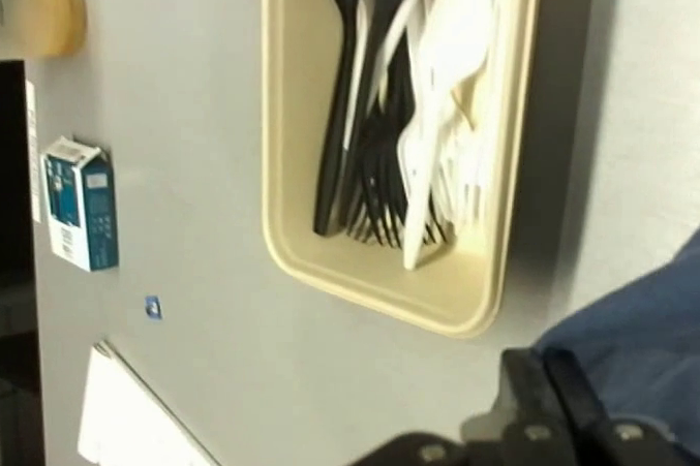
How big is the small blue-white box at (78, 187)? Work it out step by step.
Actual span ≈ 10.3 cm
Edges: (74, 140), (85, 269)
Span in the image = √((85 - 74)² + (269 - 140)²) = 129 px
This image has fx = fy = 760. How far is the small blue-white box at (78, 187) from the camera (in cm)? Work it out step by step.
Depth = focal length × actual span / span in the image = 760 × 10.3 / 129 = 60.7 cm
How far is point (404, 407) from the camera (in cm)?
45.5
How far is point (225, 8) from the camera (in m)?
0.47
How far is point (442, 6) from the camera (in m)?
0.36
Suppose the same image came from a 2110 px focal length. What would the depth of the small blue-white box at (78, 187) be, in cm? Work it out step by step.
Depth = focal length × actual span / span in the image = 2110 × 10.3 / 129 = 168.5 cm
